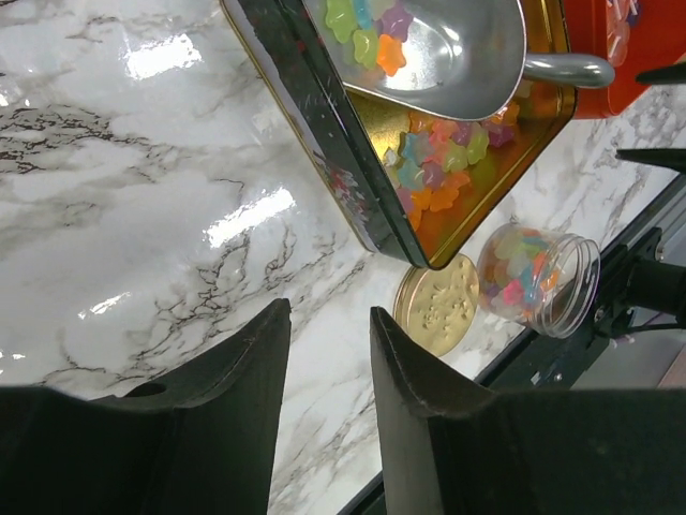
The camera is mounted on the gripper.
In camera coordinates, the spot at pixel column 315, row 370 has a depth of 10.5 in.
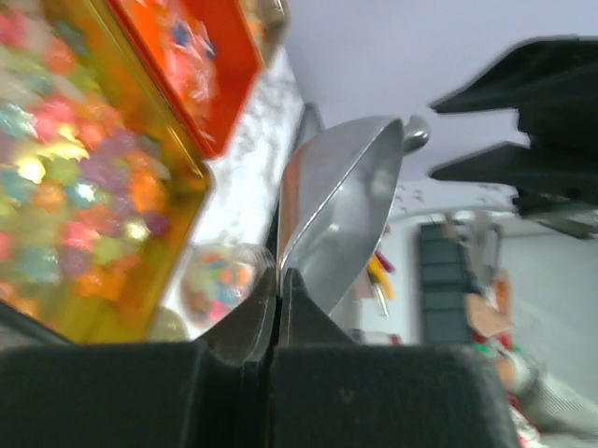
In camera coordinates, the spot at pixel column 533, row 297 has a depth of 108.4 in.
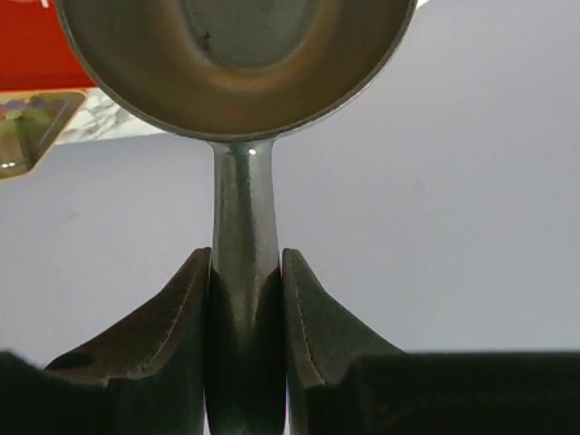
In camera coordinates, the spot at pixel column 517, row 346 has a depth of 20.1 in.
